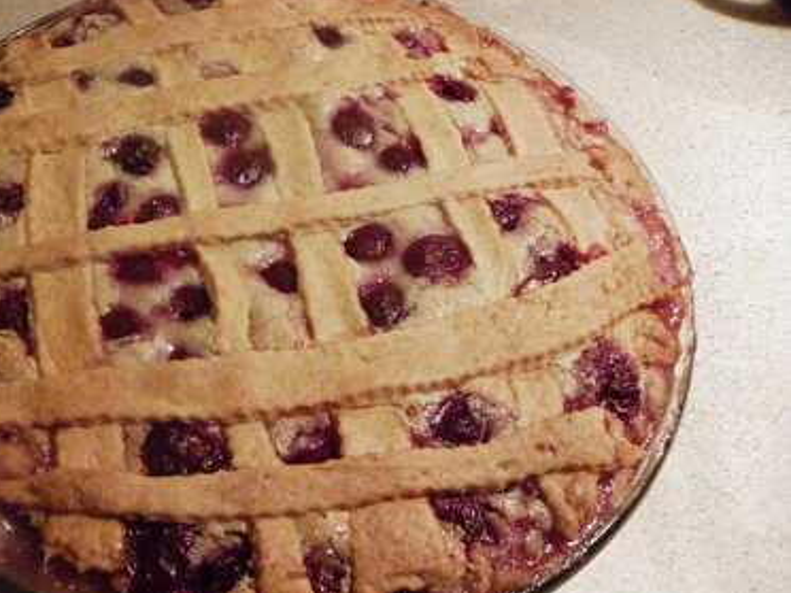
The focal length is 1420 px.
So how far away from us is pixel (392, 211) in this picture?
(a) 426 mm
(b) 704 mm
a
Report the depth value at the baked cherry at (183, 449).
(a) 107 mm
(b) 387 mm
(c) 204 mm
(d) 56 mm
b
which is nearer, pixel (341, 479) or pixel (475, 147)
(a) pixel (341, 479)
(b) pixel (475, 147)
a
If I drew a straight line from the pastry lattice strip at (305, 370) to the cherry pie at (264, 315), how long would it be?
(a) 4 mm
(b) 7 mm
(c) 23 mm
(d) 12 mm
c
